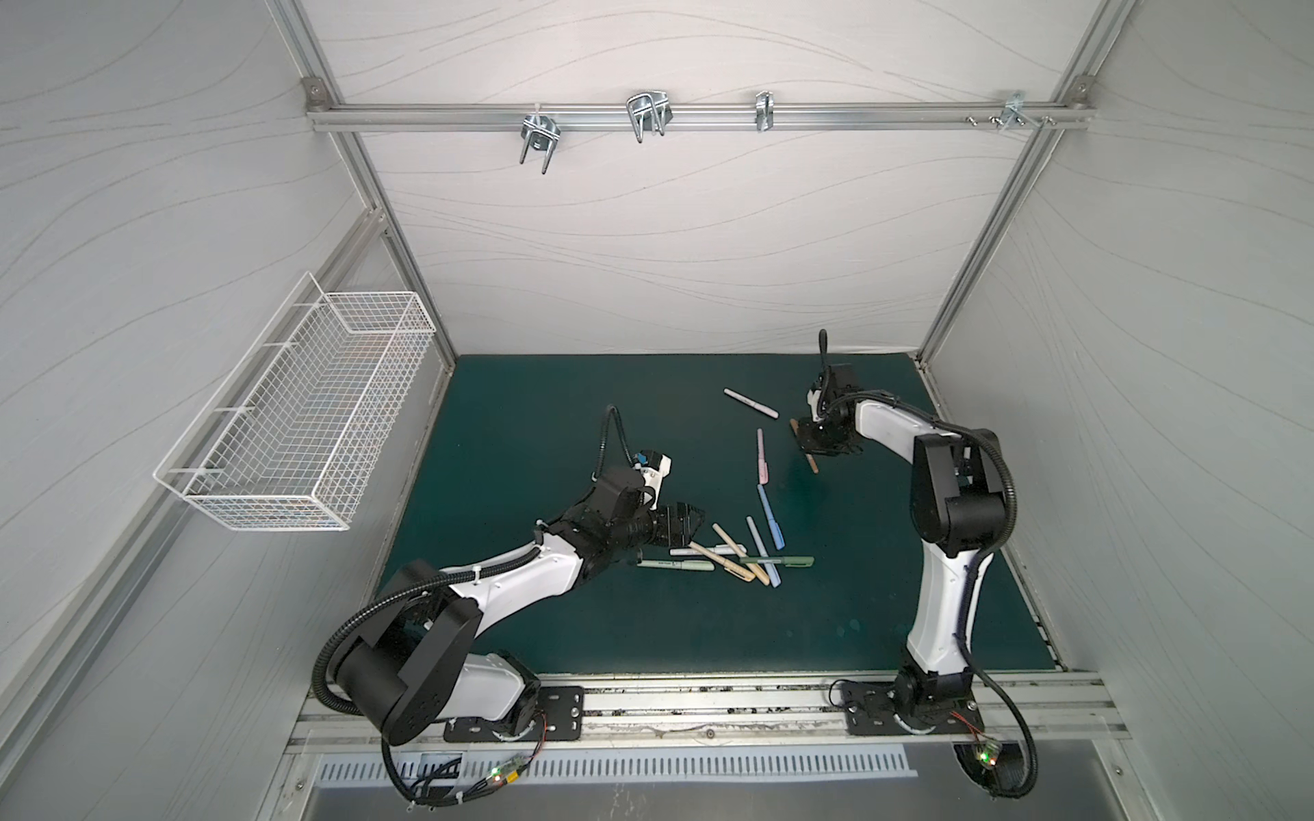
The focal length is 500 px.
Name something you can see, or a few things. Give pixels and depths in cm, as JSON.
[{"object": "pale pink white pen", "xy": [749, 402], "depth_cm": 115.3}, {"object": "white wire basket", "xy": [301, 428], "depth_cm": 70.3}, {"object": "white slotted cable duct", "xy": [586, 765], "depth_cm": 71.7}, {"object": "aluminium base rail", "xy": [772, 710], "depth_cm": 77.0}]
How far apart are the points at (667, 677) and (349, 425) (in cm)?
59.0
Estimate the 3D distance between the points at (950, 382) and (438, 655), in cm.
120.3
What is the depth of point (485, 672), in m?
0.573
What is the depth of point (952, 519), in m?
0.568
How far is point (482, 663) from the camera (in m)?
0.588
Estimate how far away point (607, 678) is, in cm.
79.9
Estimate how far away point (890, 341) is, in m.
1.254
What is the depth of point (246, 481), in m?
0.628
